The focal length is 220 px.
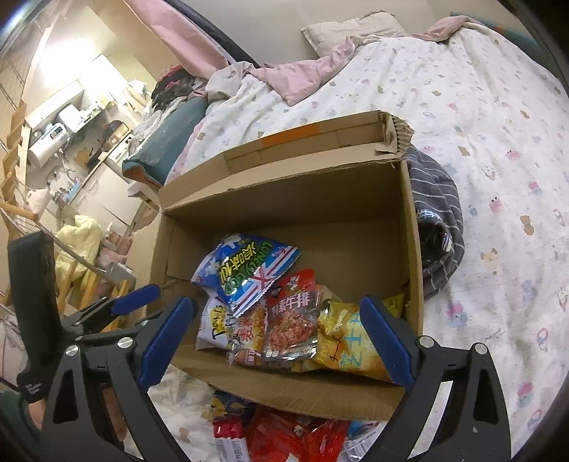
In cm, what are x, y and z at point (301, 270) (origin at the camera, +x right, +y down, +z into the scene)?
(2.8, 3.7, 23.3)

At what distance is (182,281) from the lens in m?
0.279

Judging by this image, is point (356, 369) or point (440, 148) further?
point (440, 148)

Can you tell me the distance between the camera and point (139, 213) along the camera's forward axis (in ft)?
7.507

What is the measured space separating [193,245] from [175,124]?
0.471m

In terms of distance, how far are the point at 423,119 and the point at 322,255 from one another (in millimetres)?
326

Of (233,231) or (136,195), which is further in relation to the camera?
(136,195)

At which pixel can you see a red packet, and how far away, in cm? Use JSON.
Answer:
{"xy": [291, 320], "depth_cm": 20.2}

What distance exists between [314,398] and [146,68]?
6.511 feet

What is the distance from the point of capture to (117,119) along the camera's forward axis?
2044 millimetres

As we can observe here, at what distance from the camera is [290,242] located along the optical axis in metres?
0.272

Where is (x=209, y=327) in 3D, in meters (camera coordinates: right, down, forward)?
(-0.078, 0.108, 0.237)

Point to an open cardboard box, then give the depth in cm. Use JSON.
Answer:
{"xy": [285, 199], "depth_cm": 21.1}

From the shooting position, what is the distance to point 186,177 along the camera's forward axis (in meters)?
0.309

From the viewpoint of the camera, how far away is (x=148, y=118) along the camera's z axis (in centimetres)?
72.6

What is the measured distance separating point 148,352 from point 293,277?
18.4cm

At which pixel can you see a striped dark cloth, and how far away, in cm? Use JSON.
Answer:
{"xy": [437, 220], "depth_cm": 16.2}

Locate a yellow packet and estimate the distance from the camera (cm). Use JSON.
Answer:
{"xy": [352, 341], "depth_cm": 15.6}

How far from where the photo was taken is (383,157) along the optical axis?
145 mm

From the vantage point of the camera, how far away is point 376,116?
25.8cm

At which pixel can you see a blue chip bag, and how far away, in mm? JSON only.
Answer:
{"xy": [249, 270], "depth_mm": 238}

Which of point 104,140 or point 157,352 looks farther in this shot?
point 104,140
